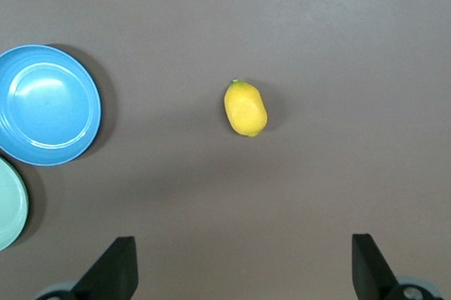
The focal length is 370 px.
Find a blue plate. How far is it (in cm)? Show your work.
Position in the image: (38, 96)
Opposite edges: (39, 45), (39, 165)
Apparent span = 165 - 45 = 120 px
Actual span: about 19.5 cm
Distance = focal length * actual span / apparent span = 370 * 19.5 / 120 = 60.1 cm
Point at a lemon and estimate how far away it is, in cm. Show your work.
Position in the image: (244, 109)
Opposite edges: (234, 80), (254, 135)
Apparent span = sqrt((254 - 234)^2 + (135 - 80)^2) = 59 px
Actual span: about 9.0 cm
Distance = focal length * actual span / apparent span = 370 * 9.0 / 59 = 56.4 cm
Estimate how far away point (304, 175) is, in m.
0.62
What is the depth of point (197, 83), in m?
0.60
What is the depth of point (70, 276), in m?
0.66
